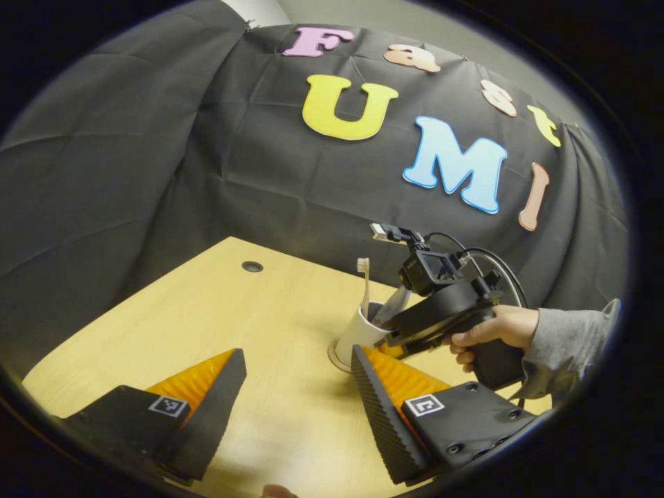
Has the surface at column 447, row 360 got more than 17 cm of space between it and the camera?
Yes

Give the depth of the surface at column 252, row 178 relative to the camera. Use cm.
Roughly 79.6 cm

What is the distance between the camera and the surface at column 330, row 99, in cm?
Roughly 69.8 cm

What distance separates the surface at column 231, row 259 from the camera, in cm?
Roughly 59.6 cm

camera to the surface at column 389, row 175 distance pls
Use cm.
Roughly 77.0 cm

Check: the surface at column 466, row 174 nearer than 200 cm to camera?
Yes

